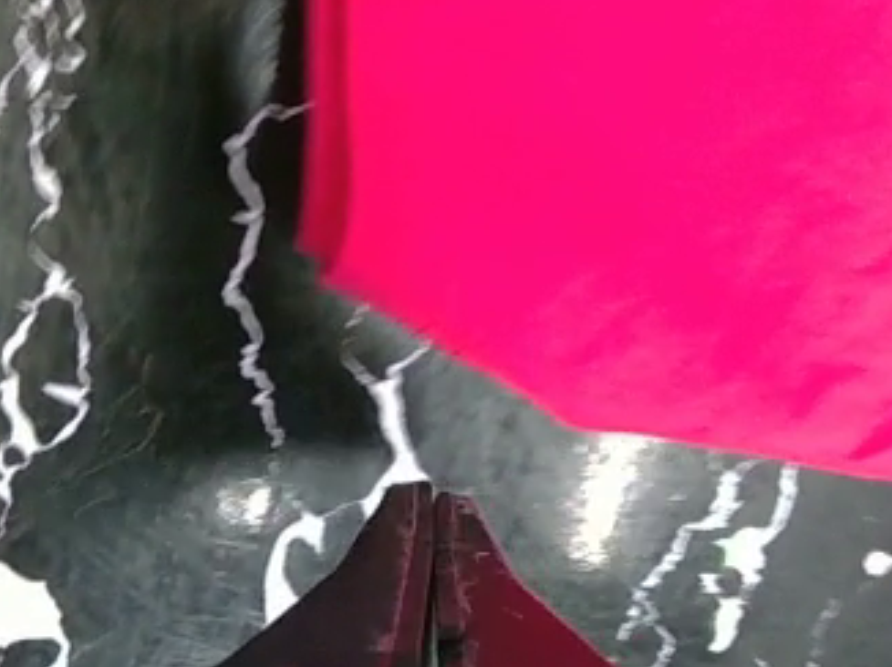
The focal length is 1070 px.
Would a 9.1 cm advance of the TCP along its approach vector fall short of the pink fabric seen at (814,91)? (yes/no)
No.
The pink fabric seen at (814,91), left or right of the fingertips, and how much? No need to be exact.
Right by 6 cm.
